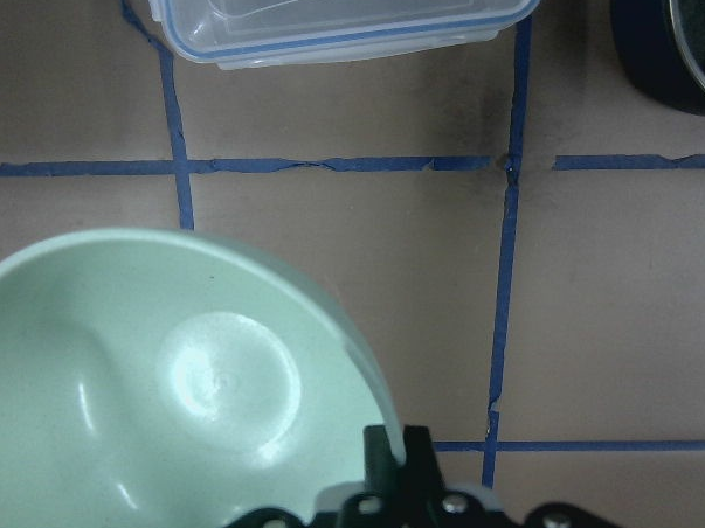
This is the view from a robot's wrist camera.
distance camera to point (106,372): 18.8 centimeters.
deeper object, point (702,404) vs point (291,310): Point (702,404).
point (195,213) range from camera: 39.8 centimeters.
